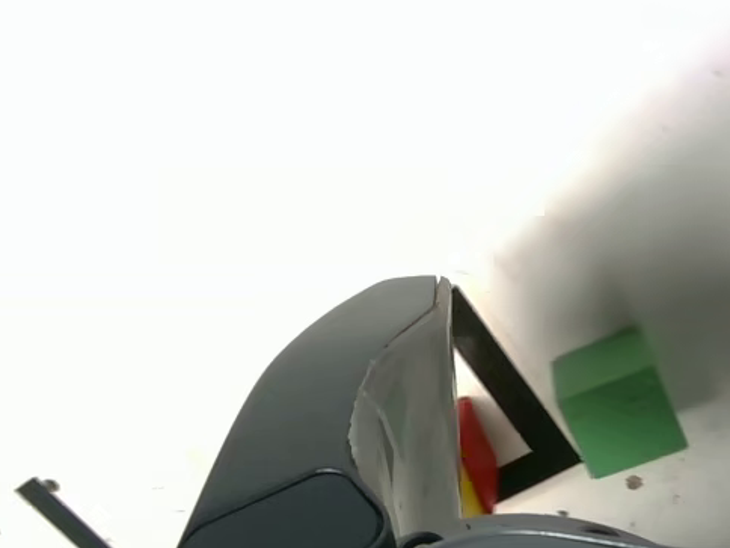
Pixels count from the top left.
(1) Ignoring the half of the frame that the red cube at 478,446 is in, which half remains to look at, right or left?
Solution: left
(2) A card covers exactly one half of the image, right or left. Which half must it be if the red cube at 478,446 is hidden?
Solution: right
